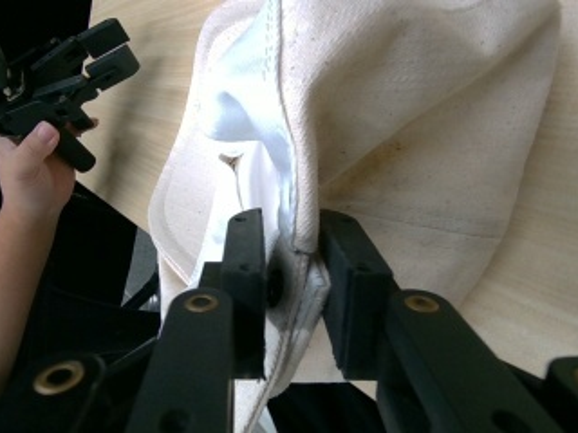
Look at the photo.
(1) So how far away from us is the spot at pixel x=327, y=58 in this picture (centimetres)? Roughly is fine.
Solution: 8 centimetres.
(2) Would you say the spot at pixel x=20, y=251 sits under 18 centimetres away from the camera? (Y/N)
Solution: N.
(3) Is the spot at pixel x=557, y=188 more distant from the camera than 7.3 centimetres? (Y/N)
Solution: Y.
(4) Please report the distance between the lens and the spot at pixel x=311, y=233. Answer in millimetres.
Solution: 87 millimetres.
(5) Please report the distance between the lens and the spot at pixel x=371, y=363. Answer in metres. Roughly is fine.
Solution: 0.08 metres.
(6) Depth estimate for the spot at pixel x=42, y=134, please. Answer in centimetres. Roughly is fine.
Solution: 31 centimetres.
